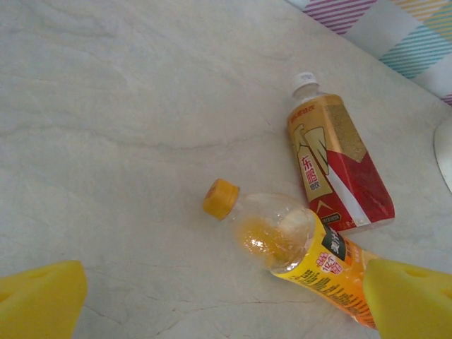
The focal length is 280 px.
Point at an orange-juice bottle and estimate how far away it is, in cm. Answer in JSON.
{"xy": [304, 252], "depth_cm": 20.9}
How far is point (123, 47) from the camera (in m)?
0.282
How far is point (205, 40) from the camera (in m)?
0.334
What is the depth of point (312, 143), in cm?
27.8
